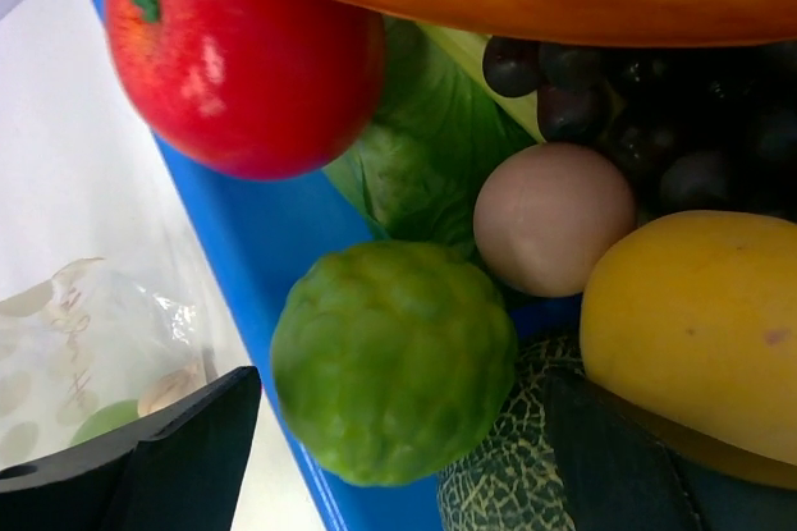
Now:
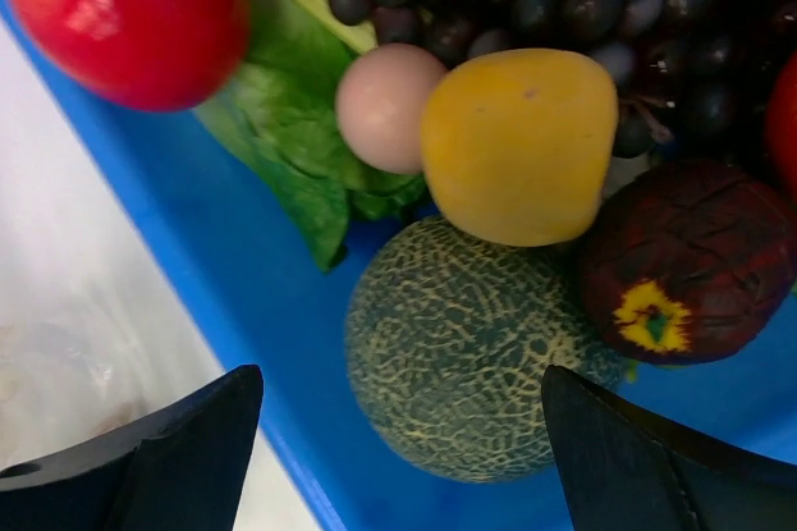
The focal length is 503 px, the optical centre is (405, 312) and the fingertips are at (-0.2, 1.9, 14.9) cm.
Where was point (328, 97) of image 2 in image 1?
[465, 182]
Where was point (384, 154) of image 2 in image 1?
[526, 281]
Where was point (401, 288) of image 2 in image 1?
[515, 447]
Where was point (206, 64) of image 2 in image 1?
[324, 134]
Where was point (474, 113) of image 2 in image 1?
[679, 334]
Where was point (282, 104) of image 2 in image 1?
[406, 181]
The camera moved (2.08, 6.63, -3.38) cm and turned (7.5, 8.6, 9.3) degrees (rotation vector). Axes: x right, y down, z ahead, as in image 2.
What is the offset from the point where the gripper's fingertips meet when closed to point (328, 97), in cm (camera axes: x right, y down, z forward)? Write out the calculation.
Same point in image 1: (465, 182)
Lens distortion: small
Corrected for the turn = (465, 182) rotated by (-7.5, -8.6, -9.3) degrees = (373, 249)
Disparity in y = 249 - 97 = 152 px
Pixels from centre = 249 - 312 = -63 px
Depth = (focal length * move down - pixels from centre * move ahead) / disparity = (503 * 6.63 - (-63) * (-3.38)) / 152 = (3334.89 - 212.94) / 152 = 3121.95 / 152 = 20.5 cm
Right of the camera = (x - centre x) * depth / focal length = (328 - 405) * 20.5 / 503 = -3.1 cm
Down from the camera = (y - centre y) * depth / focal length = (97 - 312) * 20.5 / 503 = -8.8 cm
From the fingertips = (right, down, depth) - fingertips = (-3.1, -8.8, 20.5) - (-0.2, 1.9, 14.9) = (-2.9, -10.7, 5.6) cm
Between the fingers? no
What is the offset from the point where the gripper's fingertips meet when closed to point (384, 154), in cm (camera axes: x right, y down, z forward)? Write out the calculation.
Same point in image 1: (526, 281)
Lens distortion: small
Corrected for the turn = (526, 281) rotated by (-7.5, -8.6, -9.3) degrees = (447, 334)
Disparity in y = 334 - 154 = 180 px
Pixels from centre = 334 - 312 = 22 px
Depth = (focal length * move down - pixels from centre * move ahead) / disparity = (503 * 6.63 - 22 * (-3.38)) / 180 = (3334.89 - (-74.36)) / 180 = 3409.25 / 180 = 18.9 cm
Right of the camera = (x - centre x) * depth / focal length = (384 - 405) * 18.9 / 503 = -0.8 cm
Down from the camera = (y - centre y) * depth / focal length = (154 - 312) * 18.9 / 503 = -5.9 cm
From the fingertips = (right, down, depth) - fingertips = (-0.8, -5.9, 18.9) - (-0.2, 1.9, 14.9) = (-0.6, -7.8, 4.0) cm
Between the fingers? no
